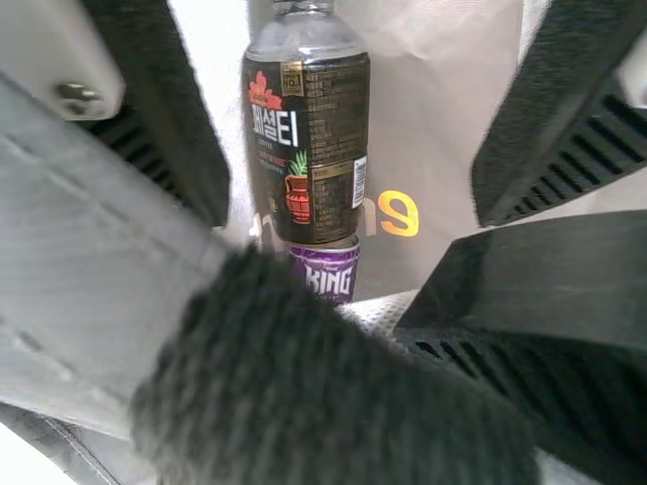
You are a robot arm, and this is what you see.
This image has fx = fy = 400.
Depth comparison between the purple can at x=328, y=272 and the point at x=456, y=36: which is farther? the purple can at x=328, y=272
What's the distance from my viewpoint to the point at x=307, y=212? 25.0 cm
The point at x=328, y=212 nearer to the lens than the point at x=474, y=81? no
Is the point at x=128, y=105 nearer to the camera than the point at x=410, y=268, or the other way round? the point at x=128, y=105
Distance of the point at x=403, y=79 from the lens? 21.7 cm
